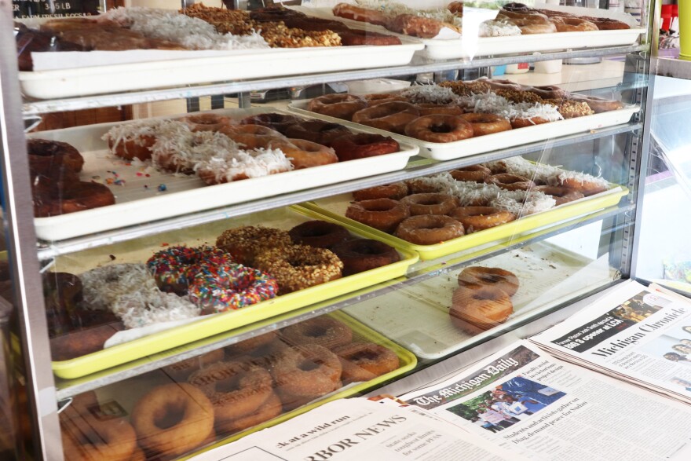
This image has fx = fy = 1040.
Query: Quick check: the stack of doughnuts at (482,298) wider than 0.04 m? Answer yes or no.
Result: yes
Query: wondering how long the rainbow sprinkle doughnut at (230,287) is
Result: Around 0.100 m, longest side.
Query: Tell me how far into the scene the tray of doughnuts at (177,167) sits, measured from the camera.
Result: 1.133 m or so.
